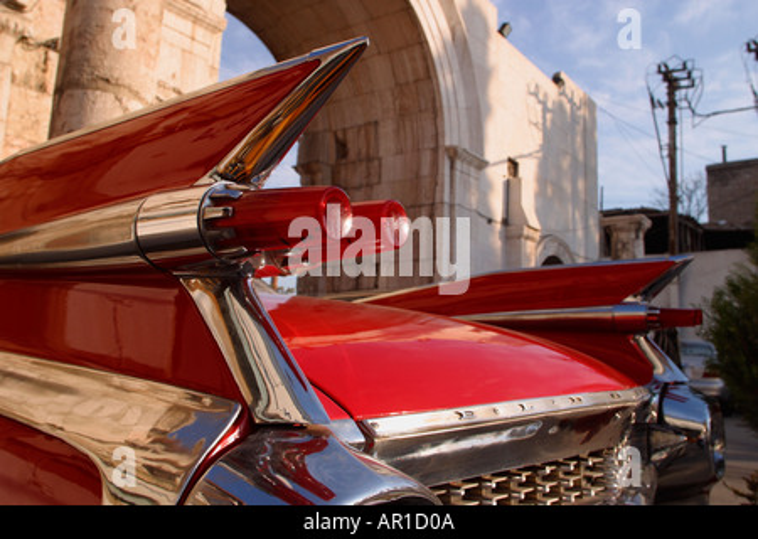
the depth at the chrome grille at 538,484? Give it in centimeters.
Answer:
Its depth is about 239.5 cm.
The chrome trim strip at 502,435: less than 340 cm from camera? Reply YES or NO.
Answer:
YES.
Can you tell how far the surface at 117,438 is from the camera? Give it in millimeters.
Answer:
Roughly 1694 mm from the viewpoint.
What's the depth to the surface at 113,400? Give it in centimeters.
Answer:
Depth: 176.8 cm.
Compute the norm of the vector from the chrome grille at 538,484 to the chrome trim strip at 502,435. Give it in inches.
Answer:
Straight line: 11.3 in.
